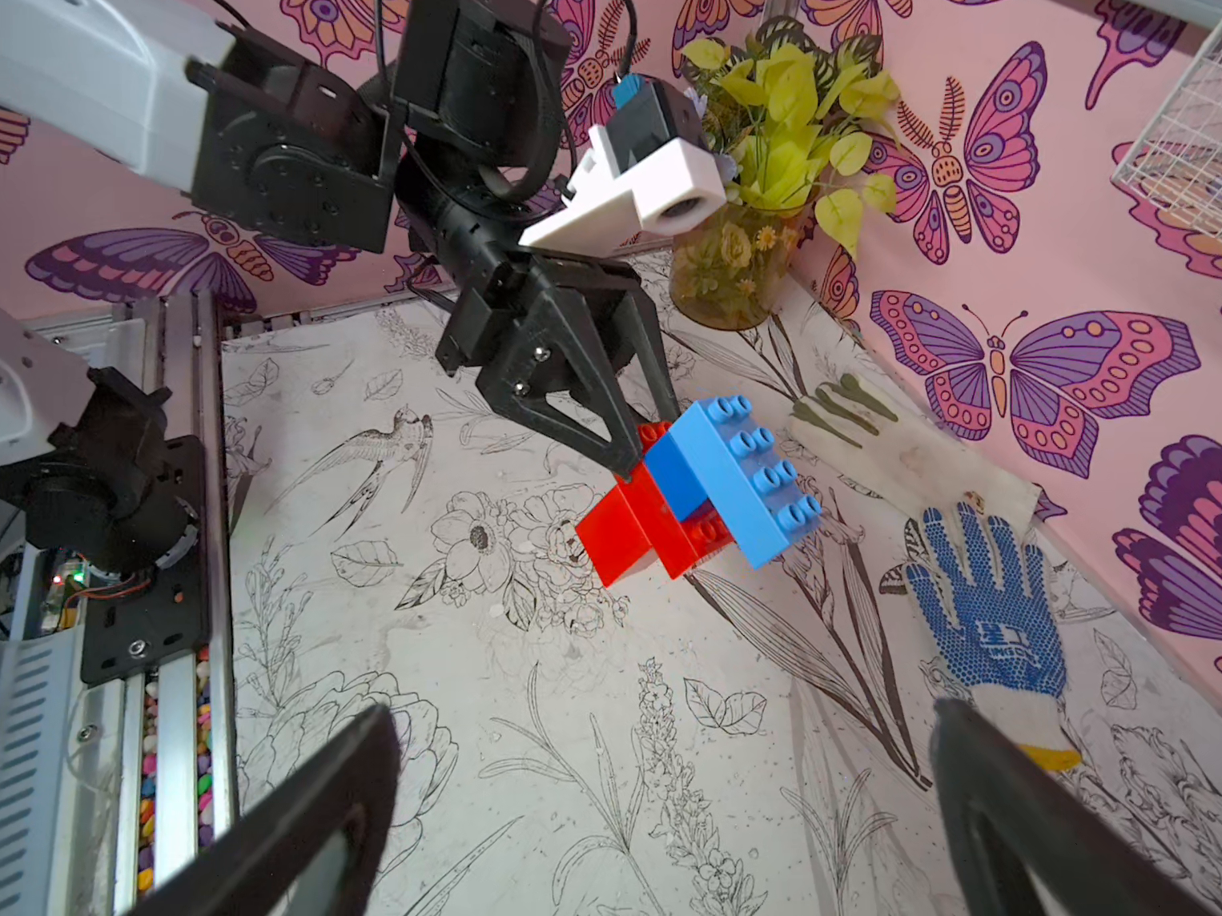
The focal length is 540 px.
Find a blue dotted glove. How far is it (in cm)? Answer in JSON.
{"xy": [999, 644], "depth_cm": 47.7}
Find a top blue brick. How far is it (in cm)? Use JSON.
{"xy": [716, 451], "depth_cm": 21.1}
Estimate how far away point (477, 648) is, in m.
0.42
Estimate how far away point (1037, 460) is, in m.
0.59
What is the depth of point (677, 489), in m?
0.23
